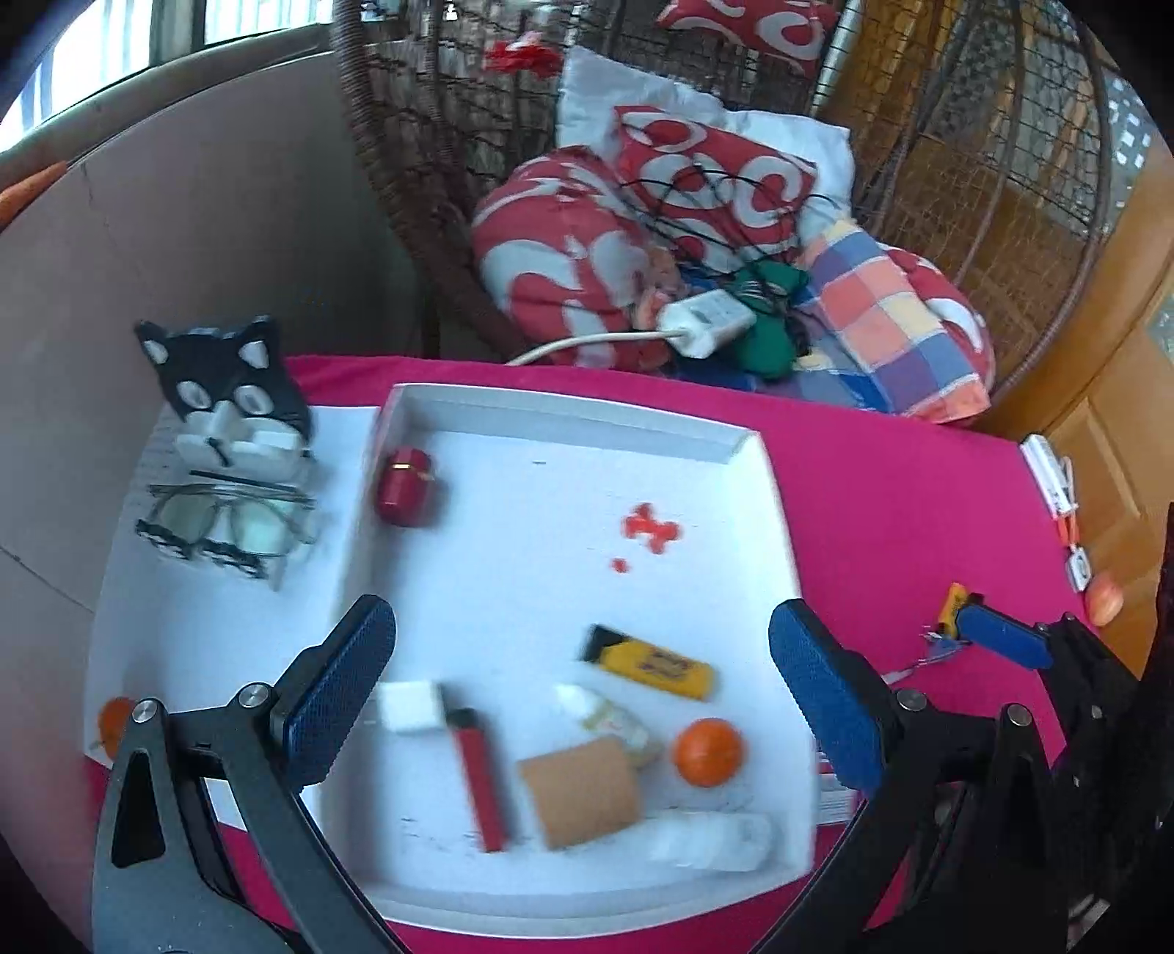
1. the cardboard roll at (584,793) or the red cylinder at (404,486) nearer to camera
The cardboard roll.
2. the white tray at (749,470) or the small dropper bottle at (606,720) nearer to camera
The small dropper bottle.
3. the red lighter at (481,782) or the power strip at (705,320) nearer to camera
The red lighter.
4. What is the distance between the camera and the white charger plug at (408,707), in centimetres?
Approx. 18.8 cm.
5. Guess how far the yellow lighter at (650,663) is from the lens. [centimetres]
Approx. 23.8 cm.
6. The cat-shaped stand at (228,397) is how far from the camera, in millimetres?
Approx. 208 mm.
